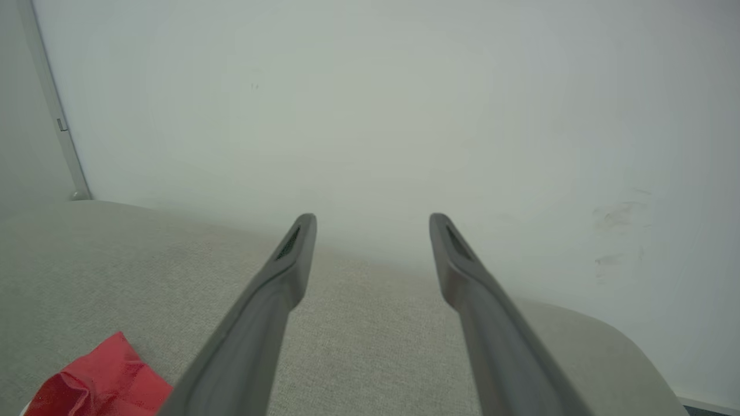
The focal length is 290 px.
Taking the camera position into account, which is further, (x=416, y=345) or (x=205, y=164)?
(x=205, y=164)

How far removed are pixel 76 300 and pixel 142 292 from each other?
0.238 ft

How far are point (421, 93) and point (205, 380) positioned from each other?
0.54 m

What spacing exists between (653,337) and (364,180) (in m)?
0.69

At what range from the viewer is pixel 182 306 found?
1.131ft

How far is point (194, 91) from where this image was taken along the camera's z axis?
643mm

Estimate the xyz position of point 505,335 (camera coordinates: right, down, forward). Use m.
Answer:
(0.031, 0.029, 0.064)

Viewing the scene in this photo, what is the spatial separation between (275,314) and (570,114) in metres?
0.56

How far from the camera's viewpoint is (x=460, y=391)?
0.29 m

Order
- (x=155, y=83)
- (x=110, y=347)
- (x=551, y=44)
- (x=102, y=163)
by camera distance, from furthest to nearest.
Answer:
(x=102, y=163)
(x=155, y=83)
(x=551, y=44)
(x=110, y=347)

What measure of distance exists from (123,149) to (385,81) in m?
0.76

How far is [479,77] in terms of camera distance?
485mm

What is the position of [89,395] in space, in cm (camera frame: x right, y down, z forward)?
(-22.1, 14.9, 21.0)

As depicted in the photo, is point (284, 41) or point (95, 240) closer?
point (95, 240)

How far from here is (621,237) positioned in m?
0.52

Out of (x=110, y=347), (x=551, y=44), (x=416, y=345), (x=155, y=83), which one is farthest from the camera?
(x=155, y=83)

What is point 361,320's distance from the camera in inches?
14.20

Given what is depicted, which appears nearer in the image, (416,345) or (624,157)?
(416,345)

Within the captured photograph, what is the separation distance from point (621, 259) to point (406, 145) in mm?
466

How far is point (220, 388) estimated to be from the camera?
5.3 centimetres

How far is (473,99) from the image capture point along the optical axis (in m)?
0.50

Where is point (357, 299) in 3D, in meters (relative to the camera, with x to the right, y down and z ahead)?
(-0.018, 0.127, 0.398)

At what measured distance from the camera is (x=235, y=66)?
595mm
